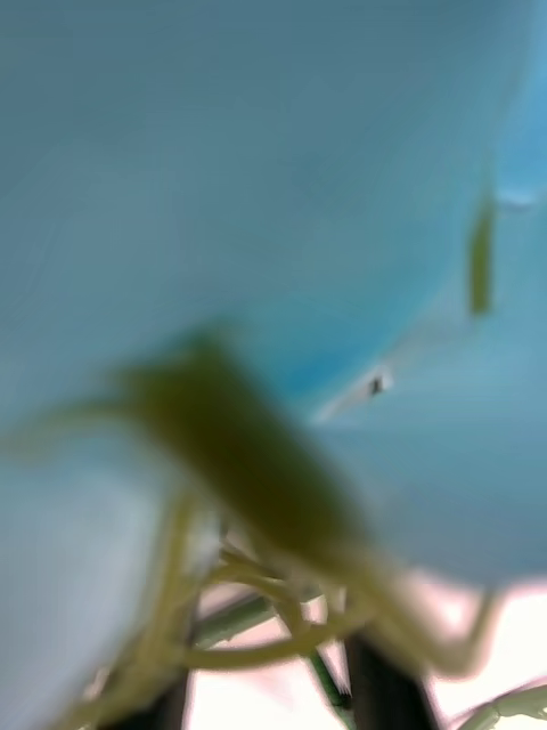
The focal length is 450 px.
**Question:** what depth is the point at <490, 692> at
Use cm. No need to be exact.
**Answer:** 16 cm

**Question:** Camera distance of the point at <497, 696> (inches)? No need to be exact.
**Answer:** 6 in

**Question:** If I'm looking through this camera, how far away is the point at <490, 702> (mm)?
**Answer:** 159 mm

